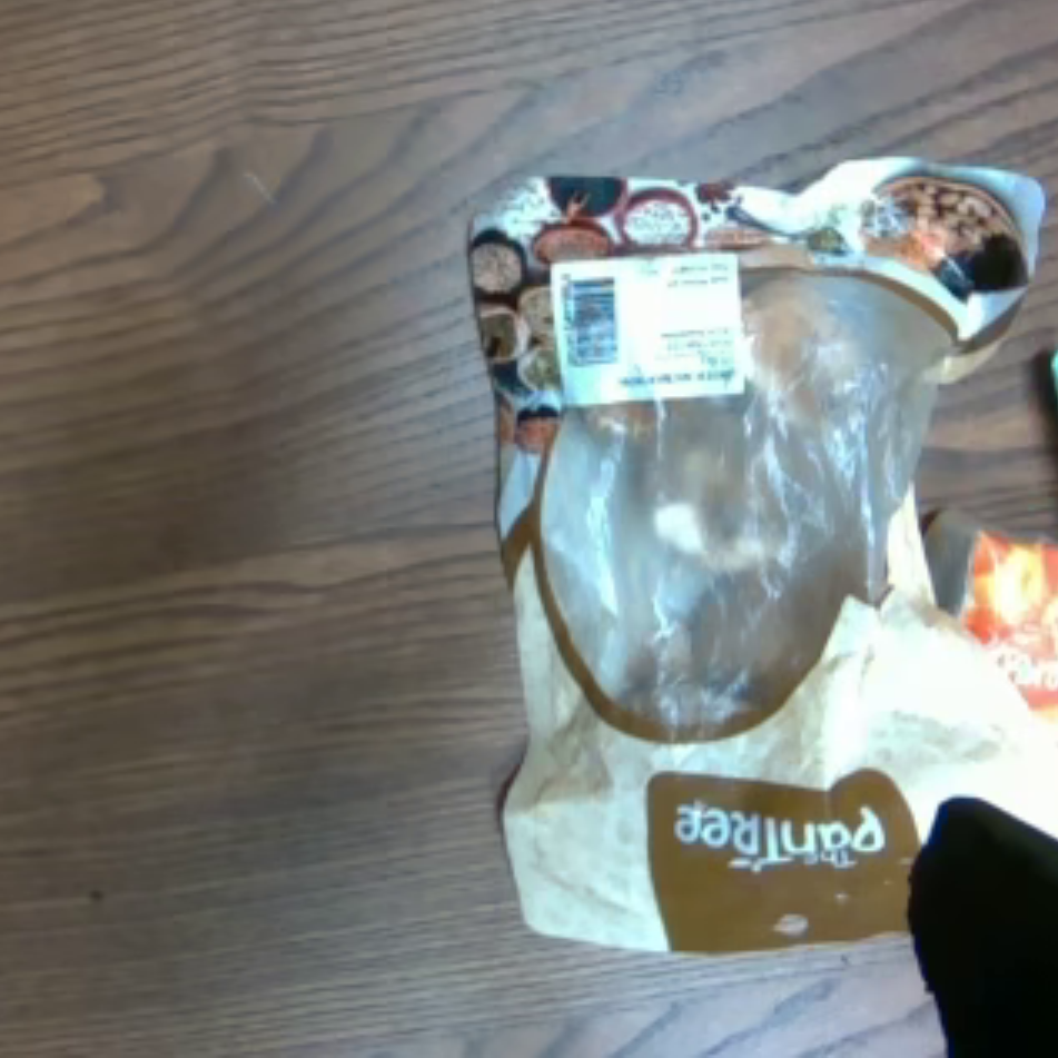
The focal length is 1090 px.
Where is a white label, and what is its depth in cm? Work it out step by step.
Position in the image: (649, 308)
Edges: (559, 335), (739, 322)
Apparent size = √((739 - 559)² + (335 - 322)²) = 180 px
True size ≈ 4.7 cm
Depth = focal length · true size / apparent size = 1090 · 4.7 / 180 = 28.5 cm
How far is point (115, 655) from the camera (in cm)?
33.2
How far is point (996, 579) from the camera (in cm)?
29.4
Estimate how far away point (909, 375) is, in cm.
27.6
